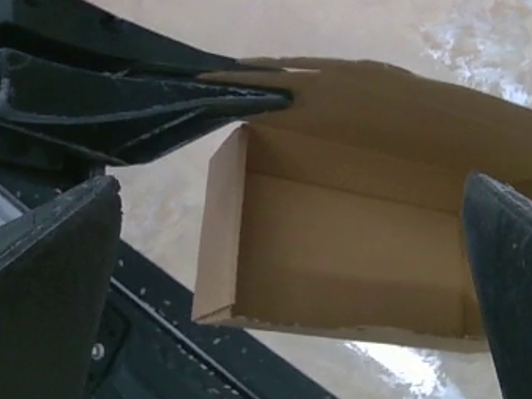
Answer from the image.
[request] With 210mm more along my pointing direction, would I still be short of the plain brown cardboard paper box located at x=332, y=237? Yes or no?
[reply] No
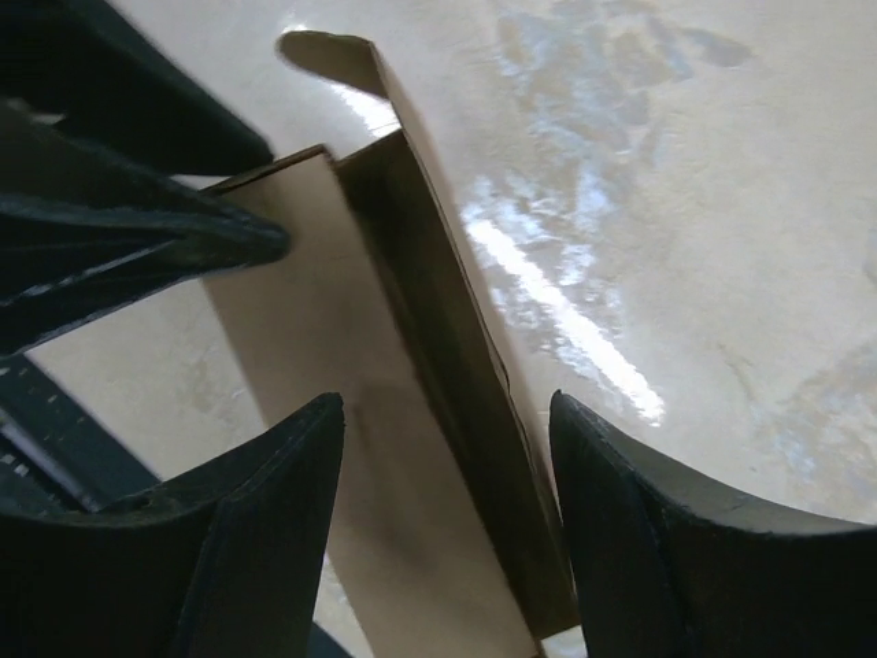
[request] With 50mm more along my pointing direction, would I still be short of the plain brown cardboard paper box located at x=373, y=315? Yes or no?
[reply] No
